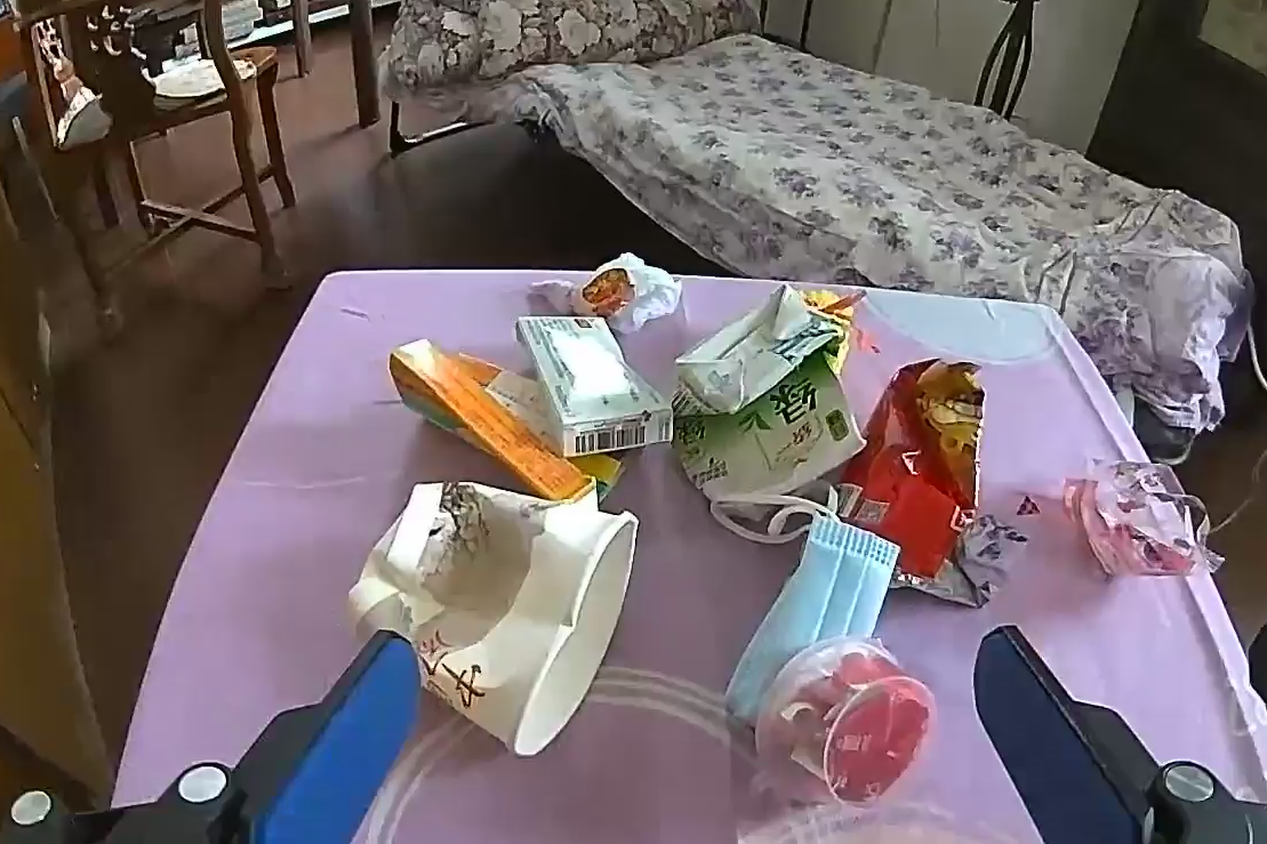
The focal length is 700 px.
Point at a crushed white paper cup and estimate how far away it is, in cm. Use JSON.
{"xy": [503, 588], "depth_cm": 21.8}
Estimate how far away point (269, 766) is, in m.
0.066
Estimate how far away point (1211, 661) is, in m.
0.254
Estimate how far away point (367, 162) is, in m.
1.609
